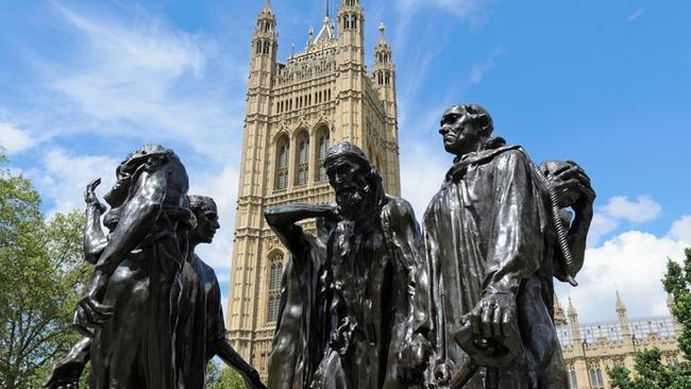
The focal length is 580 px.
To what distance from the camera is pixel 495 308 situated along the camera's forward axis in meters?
1.72

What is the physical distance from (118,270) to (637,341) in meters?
44.8

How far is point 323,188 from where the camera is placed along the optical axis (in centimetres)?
4119

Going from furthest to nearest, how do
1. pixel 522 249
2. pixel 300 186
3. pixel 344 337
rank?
pixel 300 186
pixel 344 337
pixel 522 249

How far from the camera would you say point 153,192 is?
2.81 m

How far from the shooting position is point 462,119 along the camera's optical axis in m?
2.54

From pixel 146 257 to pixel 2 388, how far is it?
526 inches

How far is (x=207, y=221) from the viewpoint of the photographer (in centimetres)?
387

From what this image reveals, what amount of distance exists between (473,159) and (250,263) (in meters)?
40.0

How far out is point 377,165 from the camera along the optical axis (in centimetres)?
4684

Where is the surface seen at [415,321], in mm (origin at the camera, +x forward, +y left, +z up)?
(2379, -287, -523)

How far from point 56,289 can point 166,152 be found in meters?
13.5

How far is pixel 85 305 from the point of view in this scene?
249cm

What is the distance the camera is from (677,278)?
1368 centimetres

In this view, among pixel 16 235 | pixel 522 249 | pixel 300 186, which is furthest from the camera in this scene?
pixel 300 186

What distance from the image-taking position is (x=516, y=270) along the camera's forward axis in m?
1.87

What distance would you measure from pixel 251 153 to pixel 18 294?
100 feet

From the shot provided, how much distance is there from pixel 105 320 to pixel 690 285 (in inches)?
571

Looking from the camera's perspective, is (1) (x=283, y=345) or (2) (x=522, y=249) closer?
(2) (x=522, y=249)

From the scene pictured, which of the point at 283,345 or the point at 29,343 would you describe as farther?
the point at 29,343

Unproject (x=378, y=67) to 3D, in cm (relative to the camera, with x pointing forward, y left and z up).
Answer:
(5025, -291, 1105)

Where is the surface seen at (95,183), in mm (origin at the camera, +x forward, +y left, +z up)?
(3352, 1453, 65)
